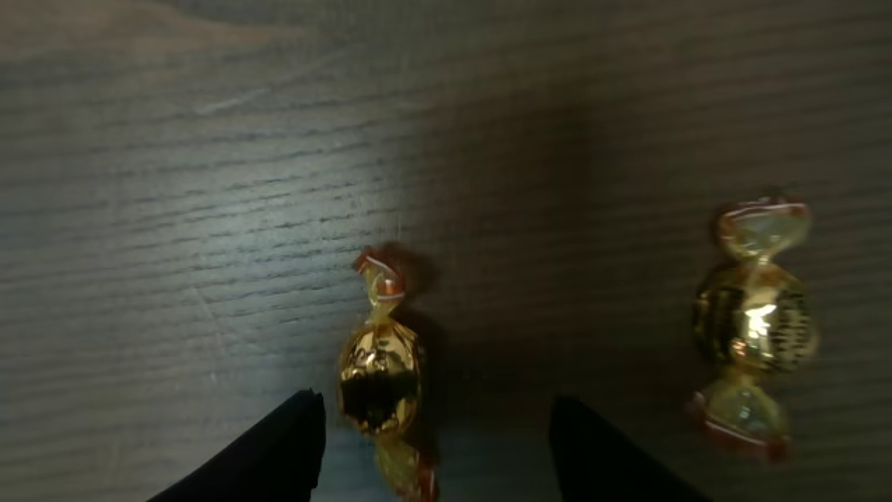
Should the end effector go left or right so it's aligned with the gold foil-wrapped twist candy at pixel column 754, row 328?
Right
